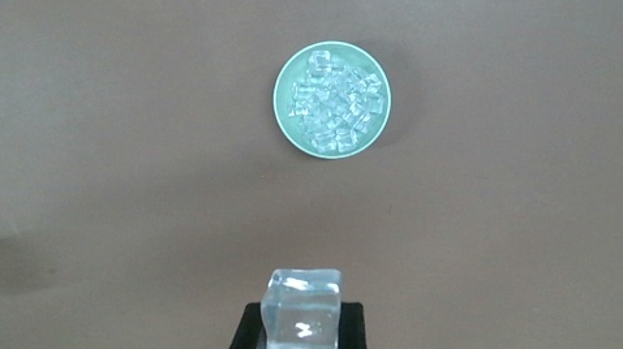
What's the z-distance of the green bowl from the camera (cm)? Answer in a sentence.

Looking through the camera, the green bowl is about 59.4 cm away.

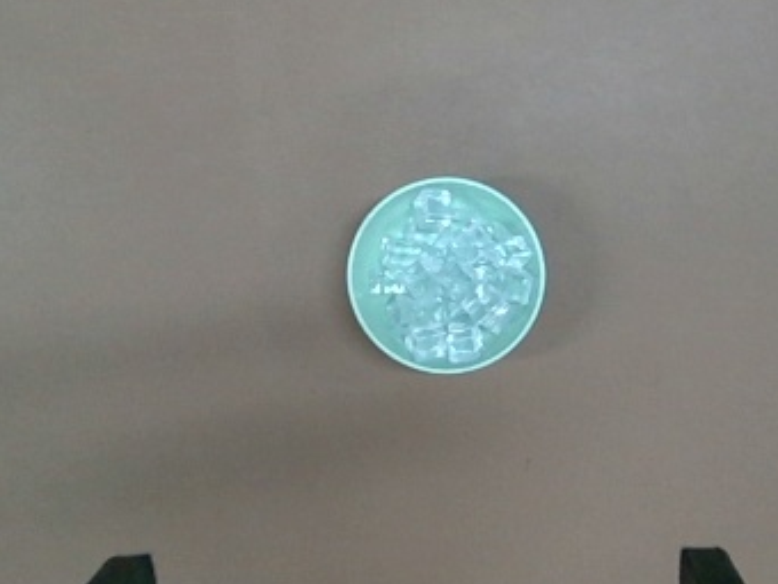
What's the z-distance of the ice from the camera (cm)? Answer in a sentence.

Looking through the camera, the ice is about 61.9 cm away.

